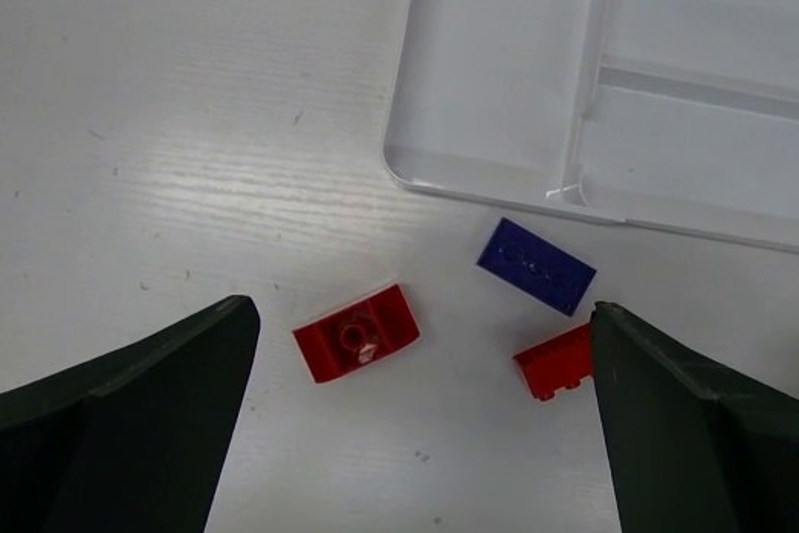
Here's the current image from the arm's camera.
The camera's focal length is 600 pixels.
longest extent of the red lego @ (370, 330):
6.1 centimetres.
camera depth of the red lego @ (370, 330):
31.5 centimetres.
the red lego @ (370, 330) physical width:
3.1 centimetres.
